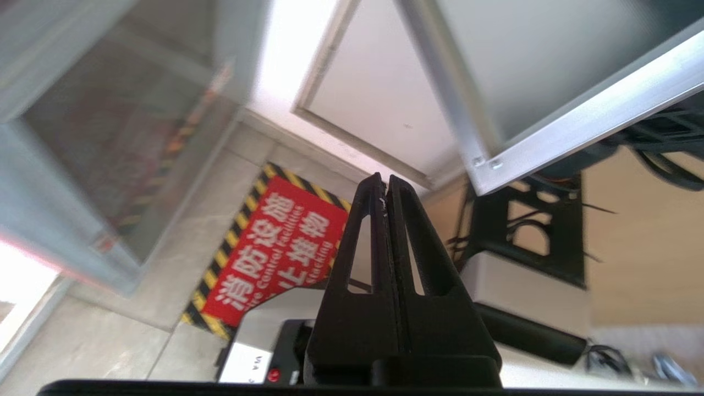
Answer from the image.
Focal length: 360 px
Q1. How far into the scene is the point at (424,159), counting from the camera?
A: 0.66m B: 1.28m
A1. B: 1.28m

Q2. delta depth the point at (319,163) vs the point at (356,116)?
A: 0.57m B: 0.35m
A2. B: 0.35m

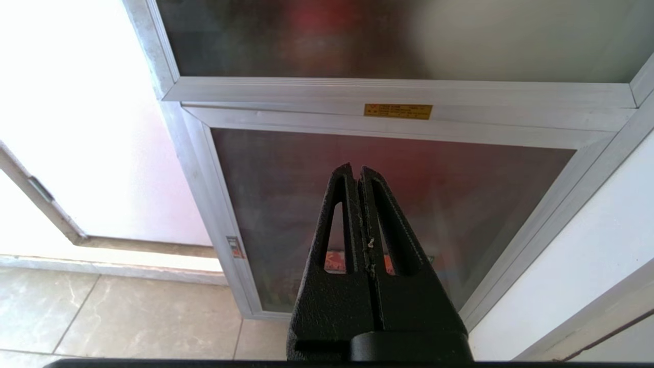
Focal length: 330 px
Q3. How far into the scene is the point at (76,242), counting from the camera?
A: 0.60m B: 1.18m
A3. B: 1.18m

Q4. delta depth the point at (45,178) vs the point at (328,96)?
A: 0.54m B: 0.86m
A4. A: 0.54m

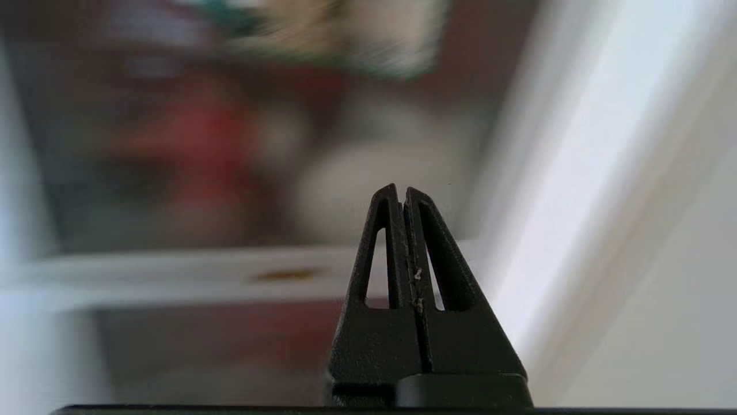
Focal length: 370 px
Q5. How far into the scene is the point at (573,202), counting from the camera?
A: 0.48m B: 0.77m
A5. A: 0.48m

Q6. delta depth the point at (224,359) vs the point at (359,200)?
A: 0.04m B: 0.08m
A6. B: 0.08m

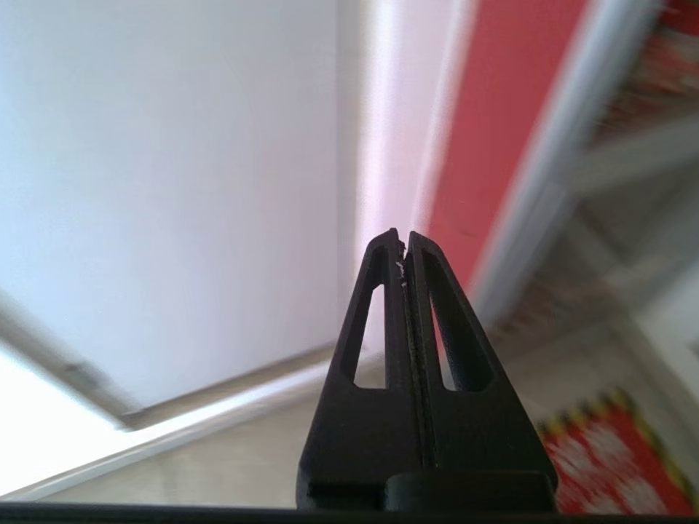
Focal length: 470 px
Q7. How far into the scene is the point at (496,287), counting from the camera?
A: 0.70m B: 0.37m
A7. A: 0.70m

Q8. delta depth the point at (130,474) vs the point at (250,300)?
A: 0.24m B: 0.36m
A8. B: 0.36m

